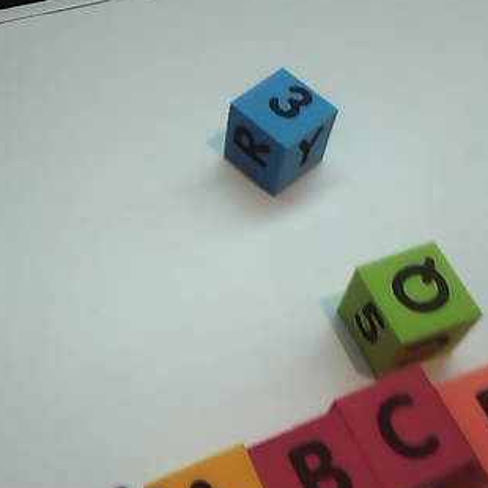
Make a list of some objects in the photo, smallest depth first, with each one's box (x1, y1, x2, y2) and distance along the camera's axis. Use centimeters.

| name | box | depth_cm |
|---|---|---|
| green letter block | [338, 244, 480, 376] | 38.3 |
| blue letter block | [225, 69, 337, 194] | 44.7 |

